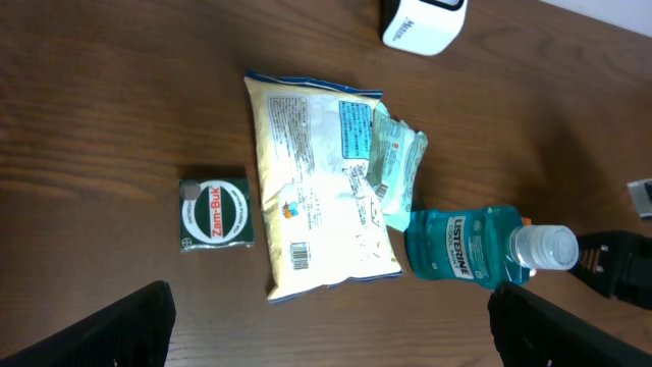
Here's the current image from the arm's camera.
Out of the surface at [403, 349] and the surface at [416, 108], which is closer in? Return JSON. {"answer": "surface at [403, 349]"}
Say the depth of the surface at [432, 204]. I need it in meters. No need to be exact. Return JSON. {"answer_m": 0.40}
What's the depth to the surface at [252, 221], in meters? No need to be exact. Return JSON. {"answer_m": 0.30}
